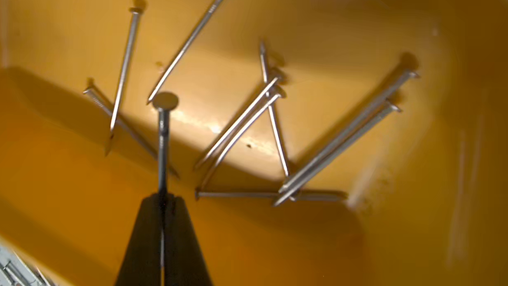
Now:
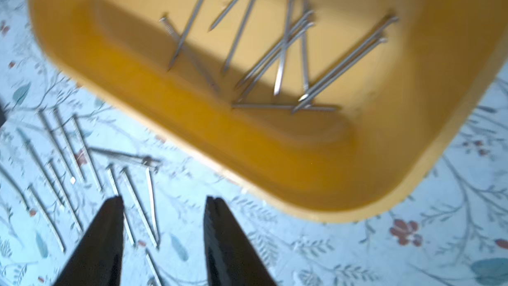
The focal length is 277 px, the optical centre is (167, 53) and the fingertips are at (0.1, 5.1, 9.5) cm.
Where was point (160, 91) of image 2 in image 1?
[102, 180]
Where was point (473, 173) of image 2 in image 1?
out of view
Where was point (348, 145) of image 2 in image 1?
[358, 247]
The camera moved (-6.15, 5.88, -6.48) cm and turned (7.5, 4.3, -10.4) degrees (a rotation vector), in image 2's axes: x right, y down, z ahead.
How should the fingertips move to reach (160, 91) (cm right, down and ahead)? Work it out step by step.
In image 1: (102, 180)
Lens distortion: small
With the camera's turn undone = (102, 180) rotated by (-7.5, -4.3, 10.4) degrees = (46, 213)
Parallax in y = 213 - 91 = 122 px
Pixels from centre = 213 - 53 = 160 px
Depth = (focal length * move down - pixels from centre * move ahead) / parallax = (277 * 5.88 - 160 * (-6.48)) / 122 = (1628.76 - (-1036.8)) / 122 = 2665.56 / 122 = 21.8 cm
Right of the camera ≈ -0.5 cm
Down from the camera ≈ 2.8 cm
Offset = (right, down, depth) - fingertips = (-0.5, 2.8, 21.8) - (0.1, 5.1, 9.5) = (-0.6, -2.3, 12.3) cm
If I closed now, would that point be between the fingertips? no
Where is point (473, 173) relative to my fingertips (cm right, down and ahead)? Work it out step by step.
In image 1: out of view, so can't triangulate
Depth by eye ≈ 17.5 cm
Right of the camera ≈ 19.4 cm
Down from the camera ≈ 7.1 cm
Offset = (right, down, depth) - fingertips = (19.4, 7.1, 17.5) - (0.1, 5.1, 9.5) = (19.3, 2.0, 8.0) cm
If I closed now, would that point be between the fingertips? no
